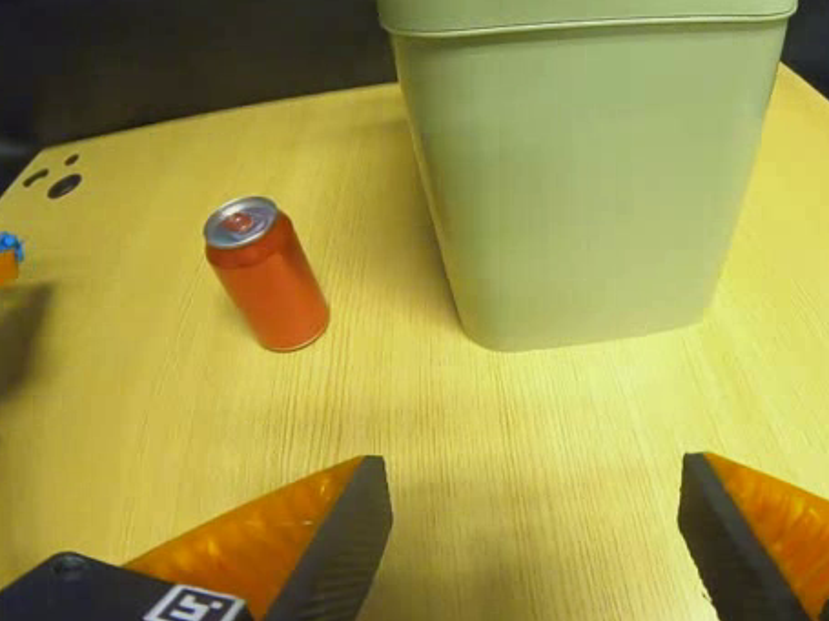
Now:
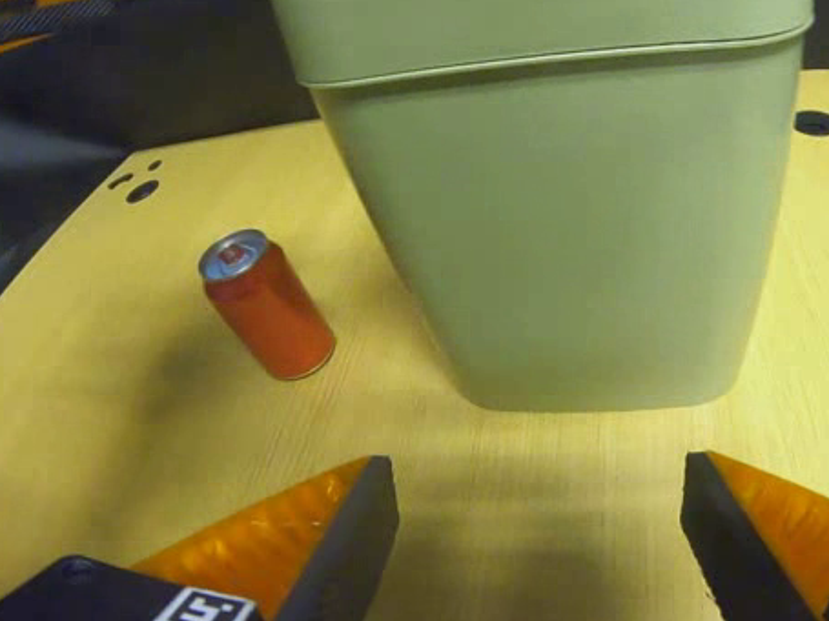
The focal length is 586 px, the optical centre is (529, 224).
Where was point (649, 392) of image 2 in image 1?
[648, 321]
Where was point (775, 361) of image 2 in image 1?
[738, 290]
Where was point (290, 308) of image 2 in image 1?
[294, 276]
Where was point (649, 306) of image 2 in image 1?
[663, 234]
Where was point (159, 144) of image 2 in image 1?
[69, 140]
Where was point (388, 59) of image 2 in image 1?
[505, 16]
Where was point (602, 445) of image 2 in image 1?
[612, 370]
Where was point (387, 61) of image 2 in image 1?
[503, 17]
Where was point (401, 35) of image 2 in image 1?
out of view
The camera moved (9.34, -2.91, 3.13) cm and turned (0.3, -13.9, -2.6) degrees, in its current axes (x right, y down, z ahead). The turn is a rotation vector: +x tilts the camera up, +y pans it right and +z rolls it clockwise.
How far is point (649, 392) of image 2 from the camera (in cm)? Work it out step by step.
Match in image 1: (648, 321)
Lens distortion: too large to triangulate
Depth ≈ 31.0 cm
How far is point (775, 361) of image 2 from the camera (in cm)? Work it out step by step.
Match in image 1: (738, 290)
Lens distortion: too large to triangulate
Depth ≈ 33.0 cm
